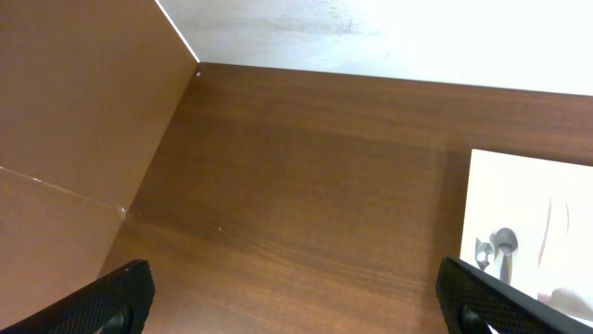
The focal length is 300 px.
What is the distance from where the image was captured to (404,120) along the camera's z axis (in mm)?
595

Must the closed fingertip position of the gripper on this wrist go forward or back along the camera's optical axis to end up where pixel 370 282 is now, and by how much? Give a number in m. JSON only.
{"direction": "forward", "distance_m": 0.401}

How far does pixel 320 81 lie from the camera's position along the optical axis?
2.230ft

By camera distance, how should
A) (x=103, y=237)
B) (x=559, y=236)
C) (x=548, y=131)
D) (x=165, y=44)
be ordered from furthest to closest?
(x=165, y=44) → (x=103, y=237) → (x=548, y=131) → (x=559, y=236)

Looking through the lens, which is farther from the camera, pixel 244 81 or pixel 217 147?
pixel 244 81

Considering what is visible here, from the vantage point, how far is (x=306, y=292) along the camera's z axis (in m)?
0.513

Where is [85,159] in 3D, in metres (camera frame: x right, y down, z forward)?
(-0.405, -0.017, 0.568)

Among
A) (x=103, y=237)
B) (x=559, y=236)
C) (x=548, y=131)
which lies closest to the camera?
(x=559, y=236)

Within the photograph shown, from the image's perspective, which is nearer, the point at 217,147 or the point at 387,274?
the point at 387,274

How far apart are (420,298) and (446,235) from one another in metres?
0.111

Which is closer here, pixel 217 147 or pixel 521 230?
pixel 521 230

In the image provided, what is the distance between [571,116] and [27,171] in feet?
3.039

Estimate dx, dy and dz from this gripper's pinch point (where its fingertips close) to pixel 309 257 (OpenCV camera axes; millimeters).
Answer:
(21, 125, 439)

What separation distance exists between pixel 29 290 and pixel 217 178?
37.2 centimetres

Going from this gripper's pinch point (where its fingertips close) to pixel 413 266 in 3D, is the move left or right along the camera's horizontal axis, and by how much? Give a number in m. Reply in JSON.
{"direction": "right", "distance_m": 0.190}

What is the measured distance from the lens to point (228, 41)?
2.264 feet

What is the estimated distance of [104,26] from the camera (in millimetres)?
554

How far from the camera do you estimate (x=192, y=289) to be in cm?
56.2

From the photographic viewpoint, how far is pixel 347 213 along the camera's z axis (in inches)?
21.63

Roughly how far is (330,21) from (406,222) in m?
0.387

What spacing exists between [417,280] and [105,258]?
24.57 inches

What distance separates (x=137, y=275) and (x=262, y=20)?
0.609 meters

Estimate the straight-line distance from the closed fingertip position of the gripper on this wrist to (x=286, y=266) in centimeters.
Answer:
46.5

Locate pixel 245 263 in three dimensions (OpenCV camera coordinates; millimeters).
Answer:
(-99, 176, 557)

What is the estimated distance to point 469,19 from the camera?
0.469 m

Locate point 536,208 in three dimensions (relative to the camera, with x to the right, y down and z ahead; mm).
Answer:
(381, 64, 476)

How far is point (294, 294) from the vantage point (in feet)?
1.694
